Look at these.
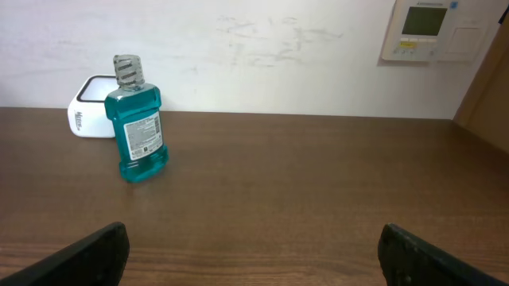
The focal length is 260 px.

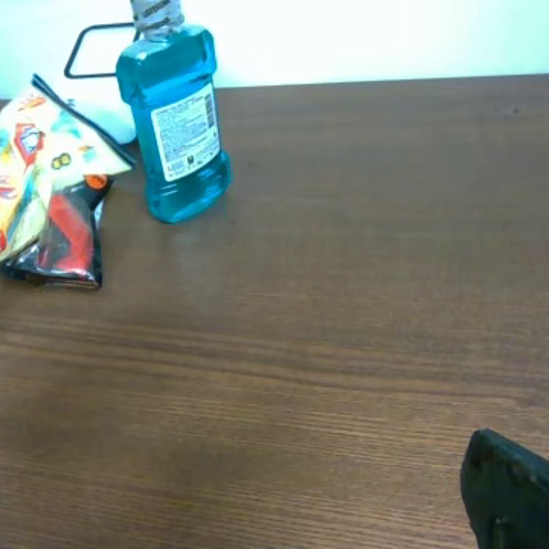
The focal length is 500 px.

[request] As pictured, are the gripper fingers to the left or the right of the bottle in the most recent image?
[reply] Right
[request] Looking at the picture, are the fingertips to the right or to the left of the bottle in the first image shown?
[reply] Right
